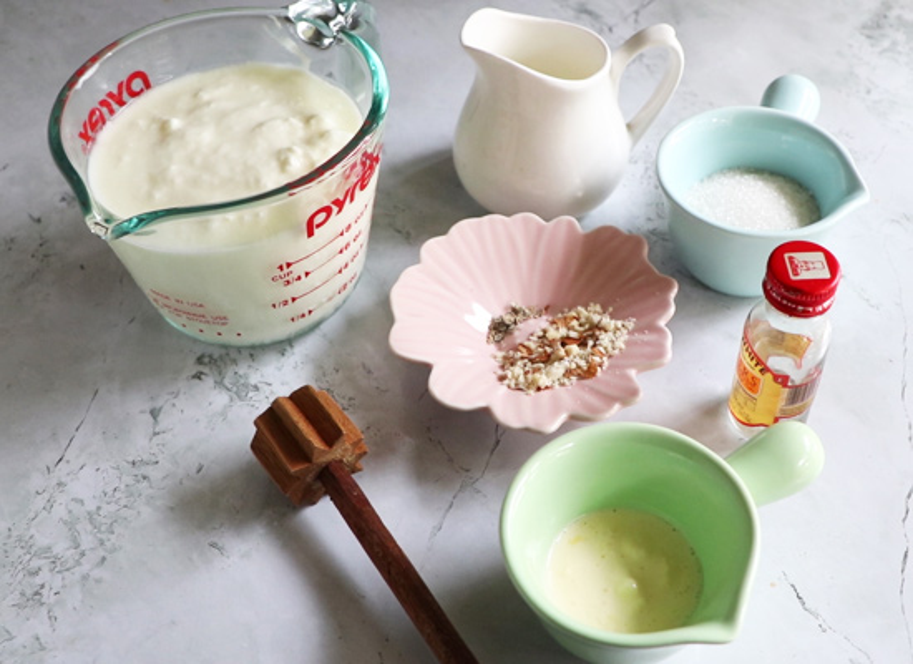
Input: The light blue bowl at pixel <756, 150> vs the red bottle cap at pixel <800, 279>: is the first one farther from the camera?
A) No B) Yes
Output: B
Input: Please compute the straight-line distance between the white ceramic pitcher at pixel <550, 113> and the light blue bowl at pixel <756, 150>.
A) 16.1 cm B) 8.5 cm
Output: B
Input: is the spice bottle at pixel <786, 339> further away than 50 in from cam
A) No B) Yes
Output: A
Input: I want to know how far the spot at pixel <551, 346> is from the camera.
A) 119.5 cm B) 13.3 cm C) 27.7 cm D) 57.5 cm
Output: D
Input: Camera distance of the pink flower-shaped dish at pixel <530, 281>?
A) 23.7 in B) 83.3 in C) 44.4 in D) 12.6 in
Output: A
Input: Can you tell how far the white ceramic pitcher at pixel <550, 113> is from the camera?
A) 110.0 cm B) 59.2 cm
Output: B
